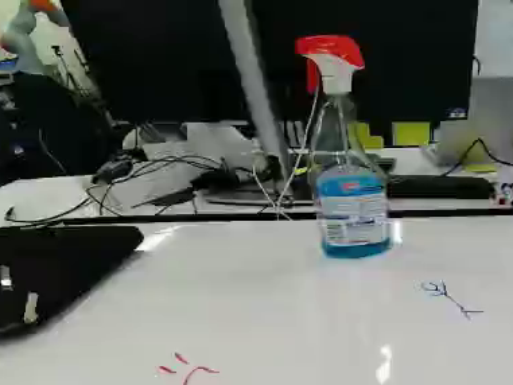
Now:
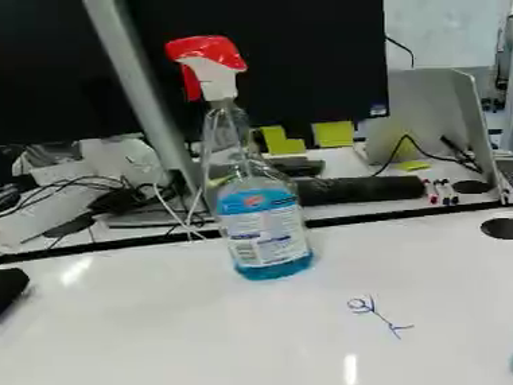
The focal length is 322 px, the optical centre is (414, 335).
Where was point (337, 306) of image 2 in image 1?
[413, 287]
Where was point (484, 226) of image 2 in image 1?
out of view
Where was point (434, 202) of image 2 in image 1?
[502, 203]
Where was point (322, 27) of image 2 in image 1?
[418, 33]
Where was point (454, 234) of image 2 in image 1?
out of view
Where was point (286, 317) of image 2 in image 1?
[366, 291]
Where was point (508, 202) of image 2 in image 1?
out of view
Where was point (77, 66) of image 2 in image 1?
[203, 55]
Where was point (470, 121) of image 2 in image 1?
out of view
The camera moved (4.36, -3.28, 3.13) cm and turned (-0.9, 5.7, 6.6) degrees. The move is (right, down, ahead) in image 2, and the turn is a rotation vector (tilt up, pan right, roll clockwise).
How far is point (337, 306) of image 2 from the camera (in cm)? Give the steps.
In image 1: (413, 287)
Lens distortion: small
Corrected for the turn = (413, 287) rotated by (0.9, -5.7, -6.6) degrees = (375, 284)
Parallax in x = 375 − 337 = 38 px
Pixels from centre = 375 − 414 = -39 px
Depth = (focal length × move right − pixels from centre × move ahead) ÷ parallax = (322 × 4.36 − (-39) × 3.13) ÷ 38 = (1403.92 − (-122.07)) ÷ 38 = 1525.99 ÷ 38 = 40.2 cm
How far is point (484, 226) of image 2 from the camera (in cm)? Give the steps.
In image 1: out of view, so can't triangulate
Estimated depth ≈ 58.4 cm
